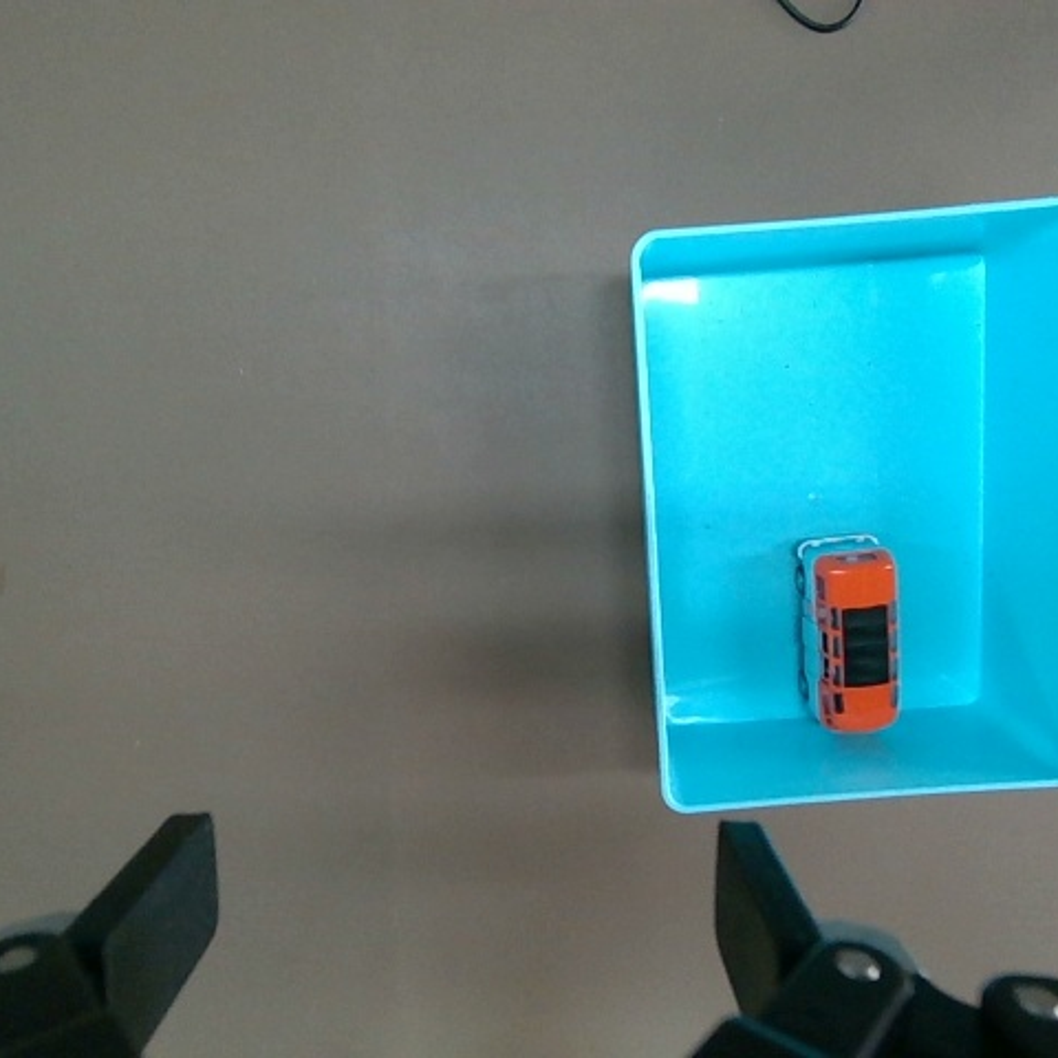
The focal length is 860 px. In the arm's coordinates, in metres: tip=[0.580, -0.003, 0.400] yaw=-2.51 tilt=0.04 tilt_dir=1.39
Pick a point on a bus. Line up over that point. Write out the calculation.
Bus: at (854, 640)
Spot straight below the gripper: (524, 537)
Error right in the picture ≈ 0.200 m
Error up in the picture ≈ -0.057 m
Picture right, in the arm's axes = (cos(yaw), sin(yaw)) = (cos(-2.51), sin(-2.51)) = (-0.807, -0.590)
Picture up, in the arm's axes = (-sin(yaw), cos(yaw)) = (0.590, -0.807)
Move = error right × picture right + error up × picture up = 0.200 × (-0.807, -0.590) + (-0.057) × (0.590, -0.807) = (-0.195, -0.072) m
Target = tip + move = (0.580, -0.003) + (-0.195, -0.072) = (0.385, -0.075) m
Length of the move = √((-0.195)² + (-0.072)²) = 0.208 m
Already lined up (within 0.02 m)? 0.208 ≥ 0.02, so no
